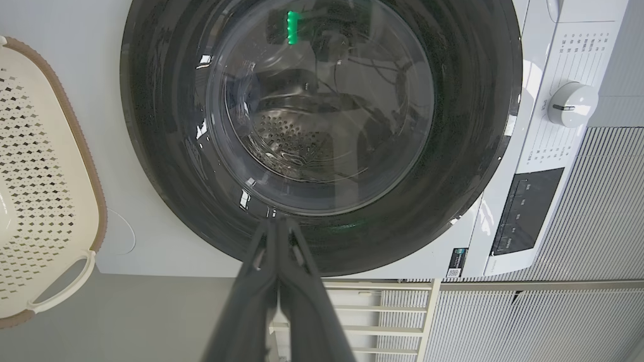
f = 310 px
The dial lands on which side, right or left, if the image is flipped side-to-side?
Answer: Left.
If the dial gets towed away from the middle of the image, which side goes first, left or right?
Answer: Right.
